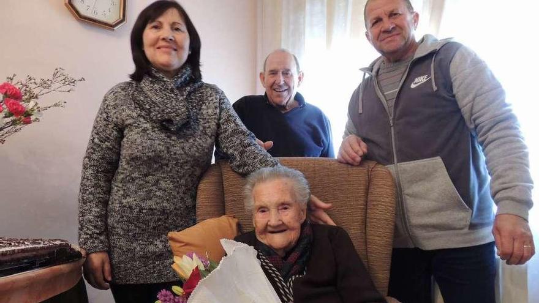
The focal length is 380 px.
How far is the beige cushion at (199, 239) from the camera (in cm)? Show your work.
Edges: (172, 253), (239, 231)
Actual span ≈ 22.5 cm
Span in pixels = √((239 − 172)² + (253 − 231)²) = 71 px
Depth = focal length × actual span ÷ span in pixels = 380 × 22.5 ÷ 71 = 120.4 cm
